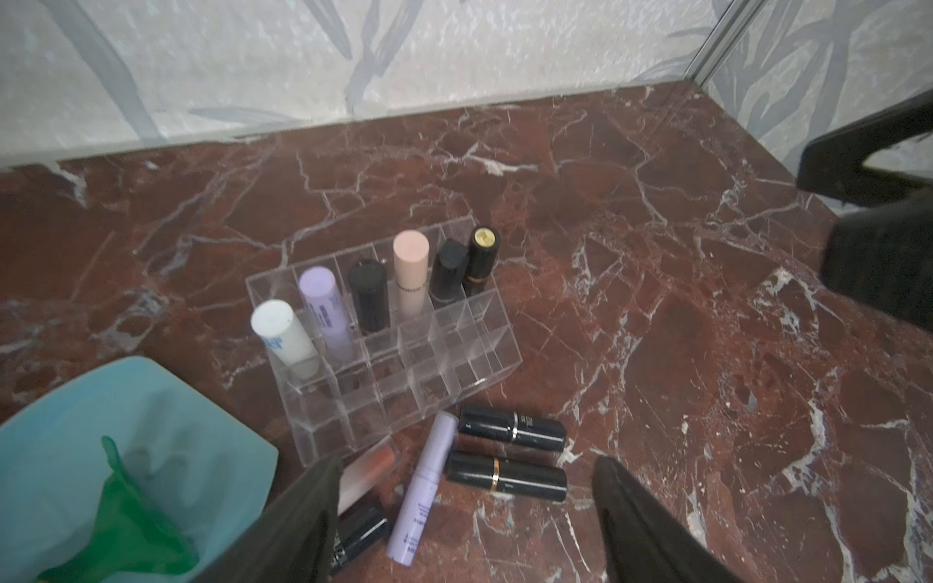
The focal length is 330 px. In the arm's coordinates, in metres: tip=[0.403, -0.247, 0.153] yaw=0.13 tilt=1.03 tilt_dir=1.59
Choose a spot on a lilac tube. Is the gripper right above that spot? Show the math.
Lilac tube: at (419, 496)
Where the gripper would land: (429, 491)
Gap right in the picture: about -0.006 m
Gap up in the picture: about -0.002 m
Picture right, in the arm's axes = (cos(yaw), sin(yaw)) = (cos(0.13), sin(0.13)) = (0.992, 0.130)
Picture up, in the arm's axes = (-sin(yaw), cos(yaw)) = (-0.130, 0.992)
Move = gap right * picture right + gap up * picture up = -0.006 * (0.992, 0.130) + (-0.002) * (-0.130, 0.992) = (-0.006, -0.003) m
Goal = tip + move = (0.403, -0.247) + (-0.006, -0.003) = (0.397, -0.250) m
Length of the move = sqrt((-0.006)^2 + (-0.003)^2) = 0.007 m
Lined up (within 0.02 m)? 0.007 < 0.02, so yes
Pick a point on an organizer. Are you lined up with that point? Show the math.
Organizer: at (435, 375)
Where the gripper would land: (429, 491)
Gap right in the picture: about 0.001 m
Gap up in the picture: about 0.071 m
Picture right, in the arm's axes = (cos(yaw), sin(yaw)) = (cos(0.13), sin(0.13)) = (0.992, 0.130)
Picture up, in the arm's axes = (-sin(yaw), cos(yaw)) = (-0.130, 0.992)
Move = gap right * picture right + gap up * picture up = 0.001 * (0.992, 0.130) + 0.071 * (-0.130, 0.992) = (-0.008, 0.071) m
Goal = tip + move = (0.403, -0.247) + (-0.008, 0.071) = (0.395, -0.176) m
Length of the move = sqrt((-0.008)^2 + 0.071^2) = 0.071 m
Lined up (within 0.02 m)? 0.071 >= 0.02, so no
